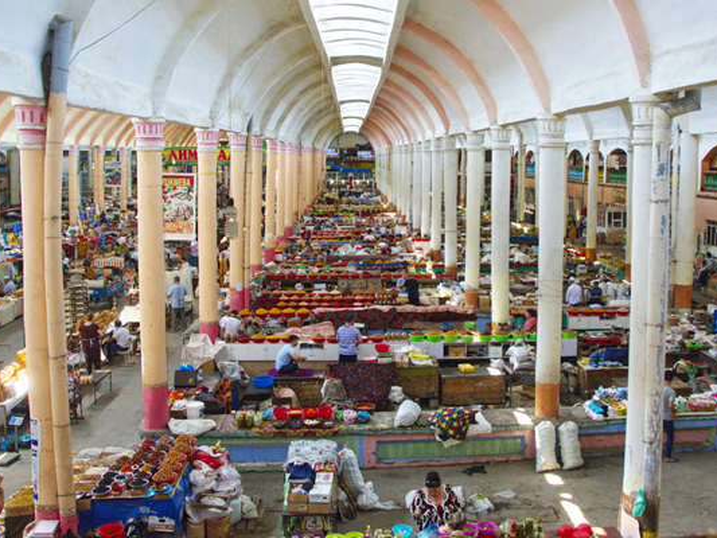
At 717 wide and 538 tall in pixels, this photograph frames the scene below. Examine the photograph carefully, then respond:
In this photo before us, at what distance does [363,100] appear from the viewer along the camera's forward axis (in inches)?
1131

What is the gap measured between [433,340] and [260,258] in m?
9.43

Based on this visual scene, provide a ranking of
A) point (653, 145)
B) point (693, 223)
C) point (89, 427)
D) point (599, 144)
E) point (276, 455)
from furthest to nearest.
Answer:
point (599, 144)
point (693, 223)
point (89, 427)
point (276, 455)
point (653, 145)

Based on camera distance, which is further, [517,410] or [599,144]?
[599,144]

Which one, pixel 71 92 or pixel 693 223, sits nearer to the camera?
pixel 71 92

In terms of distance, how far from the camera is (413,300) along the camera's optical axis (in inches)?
707

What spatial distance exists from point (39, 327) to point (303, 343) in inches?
257

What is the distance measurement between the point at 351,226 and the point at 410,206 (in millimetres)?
3943

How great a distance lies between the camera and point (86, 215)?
39.4m

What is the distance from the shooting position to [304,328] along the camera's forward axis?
1461 cm

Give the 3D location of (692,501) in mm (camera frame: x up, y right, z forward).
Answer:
(-2758, 3963, 9252)

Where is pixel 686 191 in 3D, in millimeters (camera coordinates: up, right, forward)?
(1853, 7863, 18662)

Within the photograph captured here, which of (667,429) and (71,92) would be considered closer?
(71,92)

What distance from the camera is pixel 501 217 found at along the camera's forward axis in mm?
14995

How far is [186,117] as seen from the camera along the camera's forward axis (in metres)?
12.8

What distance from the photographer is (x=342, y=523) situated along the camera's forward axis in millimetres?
8858

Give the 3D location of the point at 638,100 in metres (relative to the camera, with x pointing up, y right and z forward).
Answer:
(1.68, 2.78, 7.76)

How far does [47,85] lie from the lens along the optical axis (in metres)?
7.31

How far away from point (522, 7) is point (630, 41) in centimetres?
258

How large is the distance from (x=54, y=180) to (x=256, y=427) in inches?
173

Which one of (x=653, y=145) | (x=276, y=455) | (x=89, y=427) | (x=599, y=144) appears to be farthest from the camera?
(x=599, y=144)

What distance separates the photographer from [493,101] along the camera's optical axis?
14.3 m

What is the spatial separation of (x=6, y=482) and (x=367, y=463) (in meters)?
4.55
